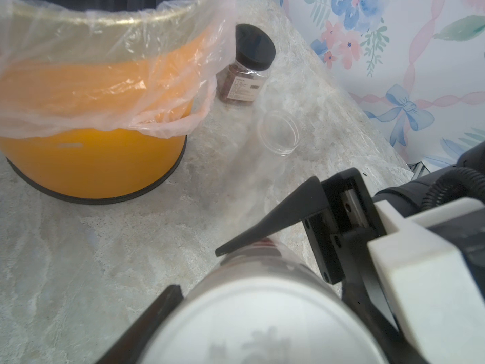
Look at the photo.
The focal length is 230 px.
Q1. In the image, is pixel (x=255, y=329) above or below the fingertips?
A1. Below.

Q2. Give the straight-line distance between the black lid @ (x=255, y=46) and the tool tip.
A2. 38.3 cm.

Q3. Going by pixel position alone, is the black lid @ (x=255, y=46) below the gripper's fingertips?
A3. No.

